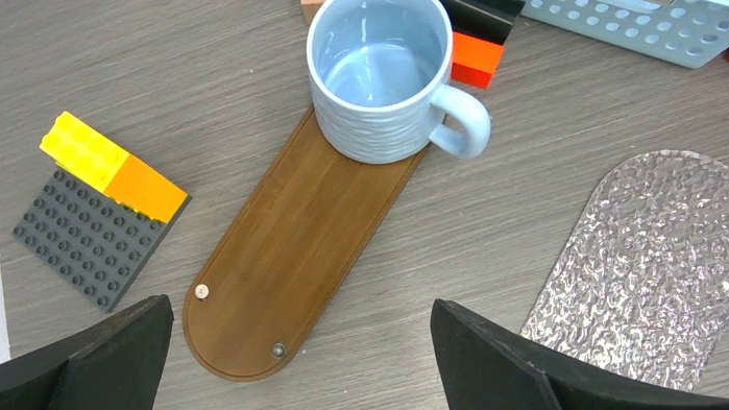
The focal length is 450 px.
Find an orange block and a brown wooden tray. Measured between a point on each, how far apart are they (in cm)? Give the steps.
Orange block: pixel (478, 54), depth ≈ 35.6 cm
Brown wooden tray: pixel (287, 250), depth ≈ 35.6 cm
Difference across the image ≈ 21.7 cm
Depth difference = 35.6 - 35.6 = 0.0 cm
Distance = √(difference across the image² + depth difference²) = √(21.7² + 0.0²) = 21.7 cm
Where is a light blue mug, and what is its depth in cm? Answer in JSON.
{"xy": [380, 41], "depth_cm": 34.7}
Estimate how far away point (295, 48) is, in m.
0.410
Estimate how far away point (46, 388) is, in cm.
7.8
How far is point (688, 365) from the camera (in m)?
0.320
